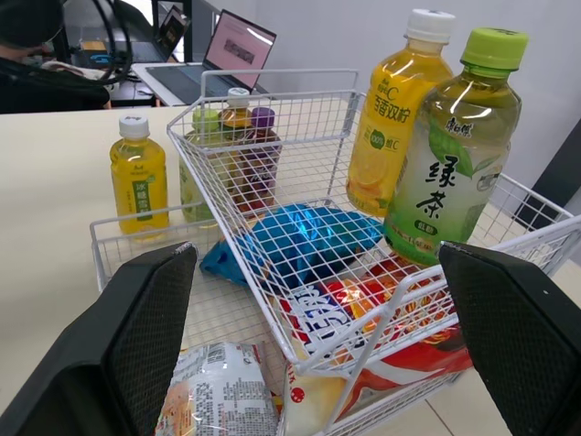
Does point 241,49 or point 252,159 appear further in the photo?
point 241,49

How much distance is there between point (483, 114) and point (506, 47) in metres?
0.032

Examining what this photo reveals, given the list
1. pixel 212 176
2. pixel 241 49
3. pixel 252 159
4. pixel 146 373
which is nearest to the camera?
pixel 146 373

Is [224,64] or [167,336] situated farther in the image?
[224,64]

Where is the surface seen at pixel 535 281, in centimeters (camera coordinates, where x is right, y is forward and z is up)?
(4.9, 7.1, -1.3)

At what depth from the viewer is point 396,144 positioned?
252 mm

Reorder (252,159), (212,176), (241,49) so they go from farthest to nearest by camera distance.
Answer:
(241,49) > (252,159) > (212,176)

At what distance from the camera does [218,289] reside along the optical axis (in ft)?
1.269

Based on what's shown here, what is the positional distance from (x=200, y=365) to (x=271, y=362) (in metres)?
0.067

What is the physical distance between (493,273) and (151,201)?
0.385m

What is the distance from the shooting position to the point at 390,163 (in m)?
0.262

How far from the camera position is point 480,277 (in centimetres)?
8.2

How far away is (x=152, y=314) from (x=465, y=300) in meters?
0.074

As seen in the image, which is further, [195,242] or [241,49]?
[241,49]

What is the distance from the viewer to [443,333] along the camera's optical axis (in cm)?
25.0

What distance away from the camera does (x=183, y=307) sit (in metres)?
0.091

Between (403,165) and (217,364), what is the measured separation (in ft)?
0.662

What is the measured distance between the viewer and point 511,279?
0.235 ft

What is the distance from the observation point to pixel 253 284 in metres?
0.186

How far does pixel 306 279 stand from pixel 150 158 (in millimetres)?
210

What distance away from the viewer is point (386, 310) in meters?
0.145

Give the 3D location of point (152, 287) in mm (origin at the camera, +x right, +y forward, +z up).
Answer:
(-27, 70, -14)

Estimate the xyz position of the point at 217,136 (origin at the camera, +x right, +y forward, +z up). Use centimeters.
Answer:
(-7.6, 37.3, 8.5)
